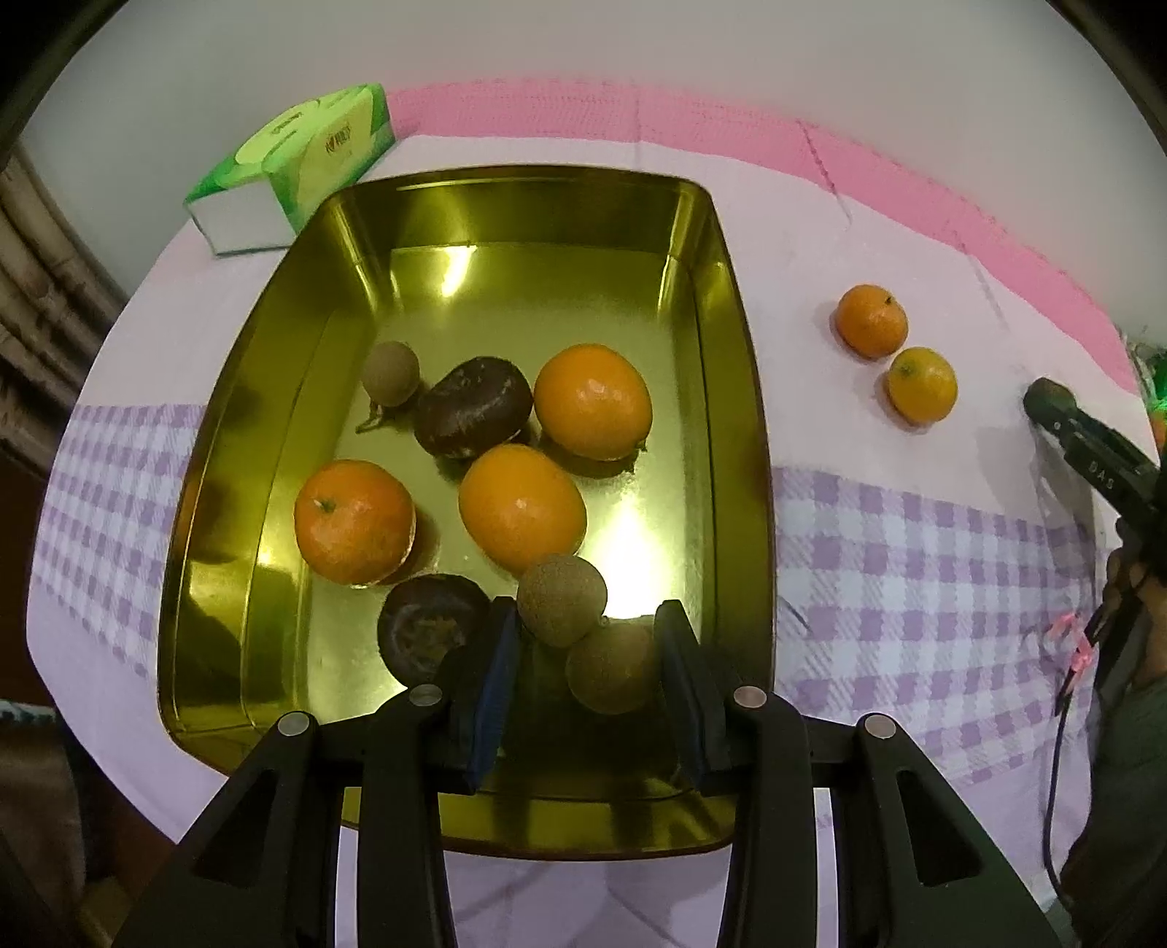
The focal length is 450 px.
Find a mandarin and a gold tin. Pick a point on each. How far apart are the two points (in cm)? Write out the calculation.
Mandarin: pixel (520, 508), depth ≈ 12.4 cm
Gold tin: pixel (520, 265), depth ≈ 19.1 cm
Gap across the image ≈ 11.3 cm
Depth gap = 19.1 - 12.4 = 6.7 cm
Distance = √(gap across the image² + depth gap²) = √(11.3² + 6.7²) = 13.1 cm
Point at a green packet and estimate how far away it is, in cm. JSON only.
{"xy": [257, 199], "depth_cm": 16.3}
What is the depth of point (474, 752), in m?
0.07
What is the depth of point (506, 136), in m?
0.24
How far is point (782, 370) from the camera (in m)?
0.18
